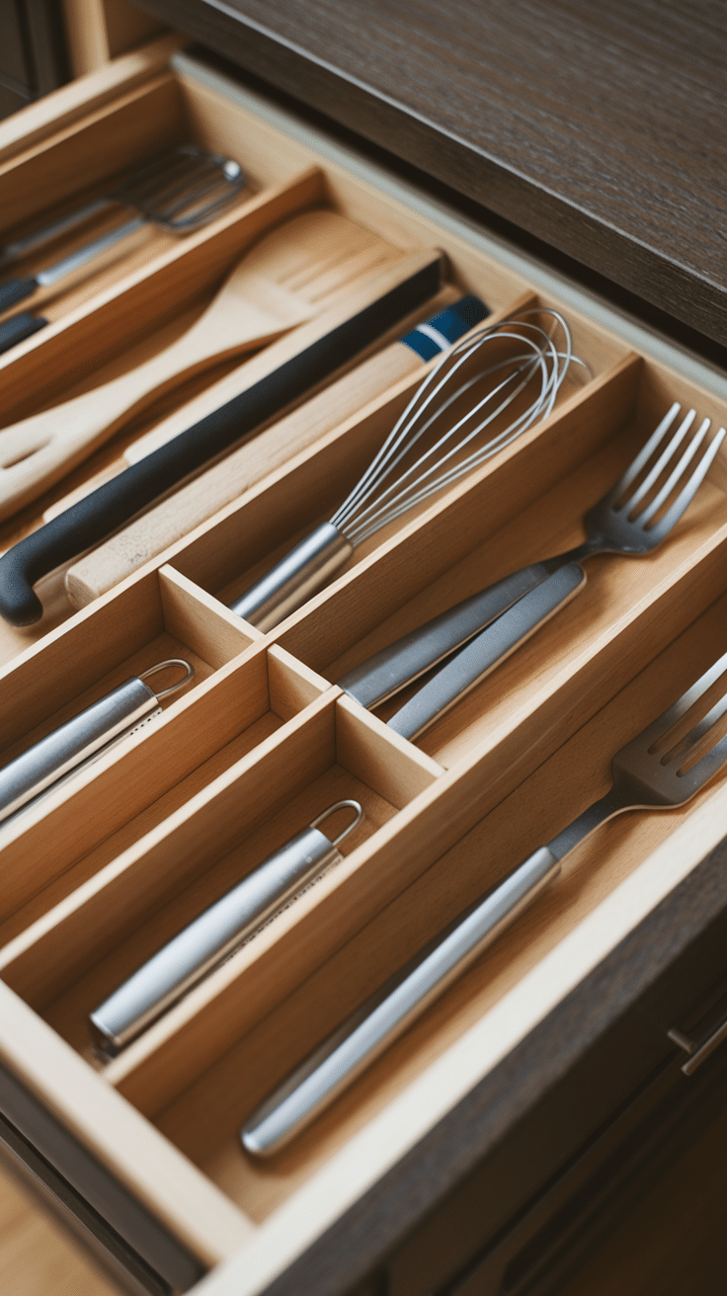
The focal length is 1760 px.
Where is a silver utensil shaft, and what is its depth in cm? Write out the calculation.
Position in the image: (393, 1010)
Opposite edges: (248, 1150), (553, 856)
Apparent size = √((553 - 248)² + (1150 - 856)²) = 424 px
Actual size ≈ 13.9 cm
Depth = focal length × actual size / apparent size = 1760 × 13.9 / 424 = 57.7 cm
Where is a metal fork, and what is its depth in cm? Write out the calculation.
Position in the image: (525, 591)
Opposite edges: (364, 705), (725, 431)
Apparent size = √((725 - 364)² + (705 - 431)²) = 453 px
Actual size ≈ 17.3 cm
Depth = focal length × actual size / apparent size = 1760 × 17.3 / 453 = 67.2 cm
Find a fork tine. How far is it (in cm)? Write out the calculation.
Position in the image: (689, 486)
Opposite edges: (659, 535), (725, 429)
Apparent size = √((725 - 659)² + (535 - 429)²) = 125 px
Actual size ≈ 4.9 cm
Depth = focal length × actual size / apparent size = 1760 × 4.9 / 125 = 69.0 cm
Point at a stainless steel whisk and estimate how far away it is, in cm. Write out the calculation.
Position in the image: (433, 460)
Opposite edges: (249, 621), (563, 320)
Apparent size = √((563 - 249)² + (621 - 320)²) = 435 px
Actual size ≈ 17.8 cm
Depth = focal length × actual size / apparent size = 1760 × 17.8 / 435 = 72.0 cm
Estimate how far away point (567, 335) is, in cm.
72.5
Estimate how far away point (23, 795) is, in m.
0.620
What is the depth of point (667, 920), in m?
0.552
